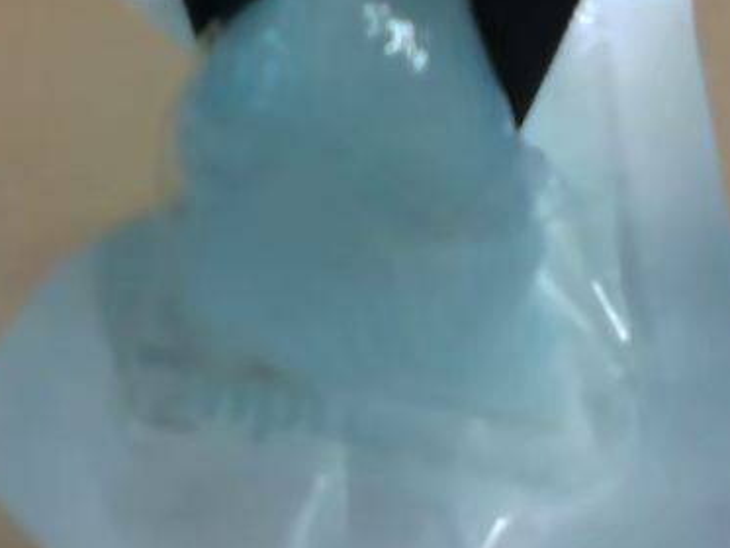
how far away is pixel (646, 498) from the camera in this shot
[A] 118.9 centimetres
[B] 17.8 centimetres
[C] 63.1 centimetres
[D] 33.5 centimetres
B
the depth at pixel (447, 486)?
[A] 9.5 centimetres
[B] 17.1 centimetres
B
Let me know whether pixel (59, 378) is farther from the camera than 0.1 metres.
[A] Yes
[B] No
A
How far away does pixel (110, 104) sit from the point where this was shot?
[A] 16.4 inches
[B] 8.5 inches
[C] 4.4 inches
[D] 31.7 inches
B
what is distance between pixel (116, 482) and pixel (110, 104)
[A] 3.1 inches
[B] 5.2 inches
A
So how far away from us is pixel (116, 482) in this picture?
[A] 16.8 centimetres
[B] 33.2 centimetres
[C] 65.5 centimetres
A
